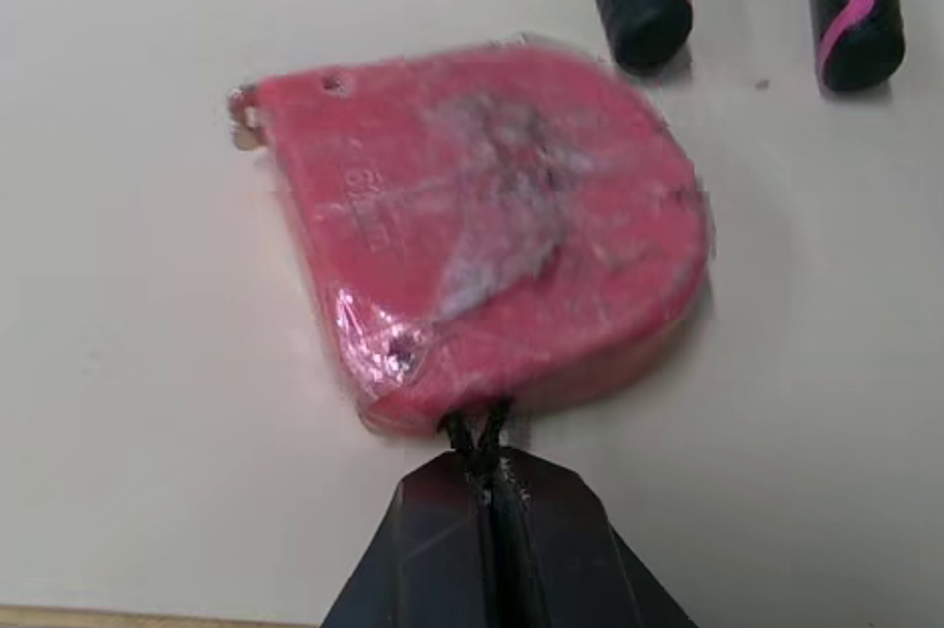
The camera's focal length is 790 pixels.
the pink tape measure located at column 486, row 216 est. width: 0.056 m
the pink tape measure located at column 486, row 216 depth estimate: 0.103 m
